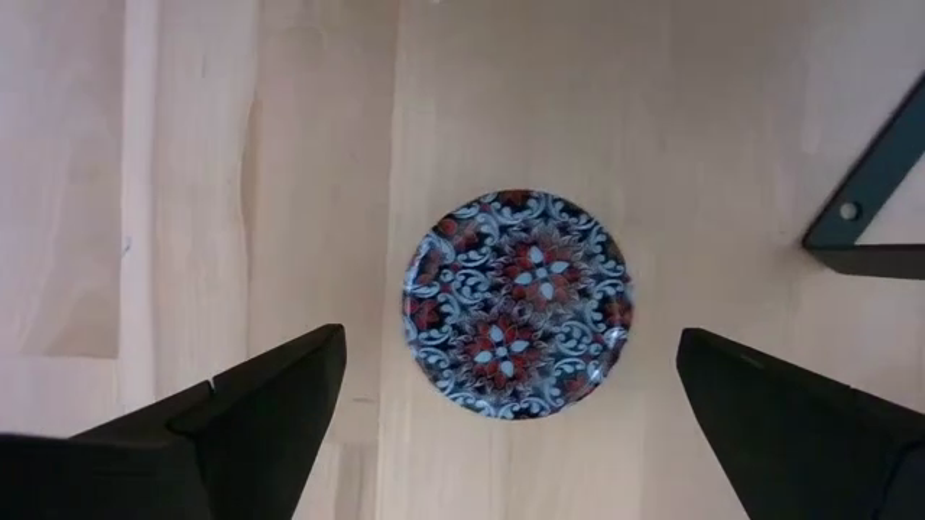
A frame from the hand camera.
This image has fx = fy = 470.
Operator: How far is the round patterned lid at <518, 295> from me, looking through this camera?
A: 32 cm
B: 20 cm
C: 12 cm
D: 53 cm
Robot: C
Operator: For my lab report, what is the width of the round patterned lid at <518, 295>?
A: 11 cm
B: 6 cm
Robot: B
